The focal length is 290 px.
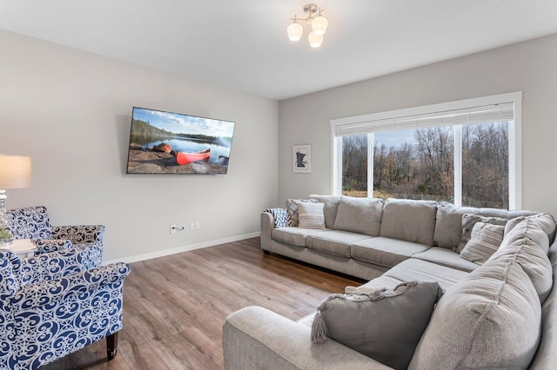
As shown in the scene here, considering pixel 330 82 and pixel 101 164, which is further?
pixel 330 82

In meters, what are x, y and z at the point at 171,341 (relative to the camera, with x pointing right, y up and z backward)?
(-0.79, -1.16, -2.14)

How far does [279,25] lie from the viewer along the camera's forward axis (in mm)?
2789

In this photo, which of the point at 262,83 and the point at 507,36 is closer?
the point at 507,36

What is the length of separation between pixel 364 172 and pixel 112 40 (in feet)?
12.3

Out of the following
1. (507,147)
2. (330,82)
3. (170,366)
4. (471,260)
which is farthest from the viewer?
(330,82)

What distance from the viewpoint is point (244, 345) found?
1.12 metres

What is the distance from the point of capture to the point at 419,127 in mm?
3955

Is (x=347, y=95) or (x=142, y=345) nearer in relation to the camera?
(x=142, y=345)

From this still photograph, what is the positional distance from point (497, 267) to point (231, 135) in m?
4.11

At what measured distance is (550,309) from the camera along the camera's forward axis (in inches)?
35.8

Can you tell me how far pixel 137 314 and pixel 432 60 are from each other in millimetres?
4297

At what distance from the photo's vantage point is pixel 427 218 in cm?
330

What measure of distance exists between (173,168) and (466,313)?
4.01 metres

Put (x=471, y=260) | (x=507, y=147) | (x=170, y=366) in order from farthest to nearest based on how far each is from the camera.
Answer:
(x=507, y=147) > (x=471, y=260) > (x=170, y=366)

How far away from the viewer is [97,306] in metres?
1.77

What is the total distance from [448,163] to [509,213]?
1109 mm

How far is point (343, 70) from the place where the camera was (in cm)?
399

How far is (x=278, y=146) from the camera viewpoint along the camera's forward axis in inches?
227

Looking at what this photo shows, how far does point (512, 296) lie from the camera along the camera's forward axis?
804 millimetres

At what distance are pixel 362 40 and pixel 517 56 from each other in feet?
5.61

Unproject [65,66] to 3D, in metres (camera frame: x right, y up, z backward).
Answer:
(-2.45, 1.37, -3.34)

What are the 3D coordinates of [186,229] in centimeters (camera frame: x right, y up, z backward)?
(-142, -69, -447)
